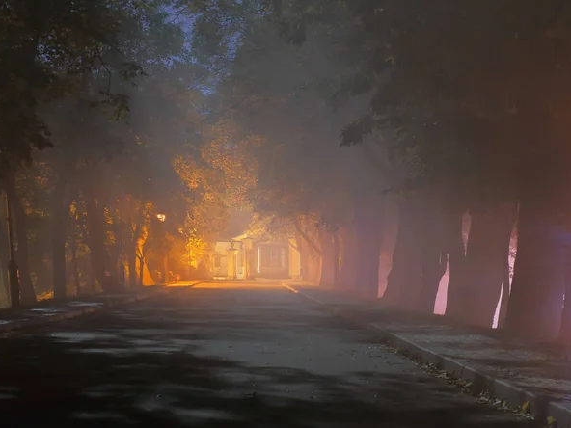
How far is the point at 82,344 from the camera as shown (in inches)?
679

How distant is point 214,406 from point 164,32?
34.6 metres

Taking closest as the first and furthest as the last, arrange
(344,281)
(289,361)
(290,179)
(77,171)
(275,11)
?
1. (289,361)
2. (275,11)
3. (77,171)
4. (290,179)
5. (344,281)

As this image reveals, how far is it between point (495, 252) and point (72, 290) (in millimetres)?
39983

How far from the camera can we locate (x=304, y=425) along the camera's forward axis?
340 inches

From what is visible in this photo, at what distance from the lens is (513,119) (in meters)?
18.5

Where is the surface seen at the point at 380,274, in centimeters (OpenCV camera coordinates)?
(703, 446, 6819)

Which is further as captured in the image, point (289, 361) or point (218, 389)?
point (289, 361)

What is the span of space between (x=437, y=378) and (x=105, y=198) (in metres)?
34.4

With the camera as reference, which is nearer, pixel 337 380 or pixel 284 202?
pixel 337 380

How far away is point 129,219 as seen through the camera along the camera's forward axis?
182 feet

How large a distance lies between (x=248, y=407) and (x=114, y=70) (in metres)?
30.1

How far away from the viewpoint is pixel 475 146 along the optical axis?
62.9ft

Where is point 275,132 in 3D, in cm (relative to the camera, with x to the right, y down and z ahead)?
(-46, -370, 4181)

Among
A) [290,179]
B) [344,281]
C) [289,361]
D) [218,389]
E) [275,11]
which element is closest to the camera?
[218,389]

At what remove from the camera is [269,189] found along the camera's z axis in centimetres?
5766

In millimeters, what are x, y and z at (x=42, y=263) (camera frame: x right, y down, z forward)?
(-12920, 2646, 49049)

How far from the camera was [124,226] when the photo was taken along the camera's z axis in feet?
182

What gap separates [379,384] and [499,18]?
7677 millimetres

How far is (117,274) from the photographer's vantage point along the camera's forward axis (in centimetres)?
5105

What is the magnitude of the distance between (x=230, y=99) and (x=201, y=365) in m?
33.9

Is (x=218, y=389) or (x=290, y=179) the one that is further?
(x=290, y=179)

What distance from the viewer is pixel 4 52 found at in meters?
19.4
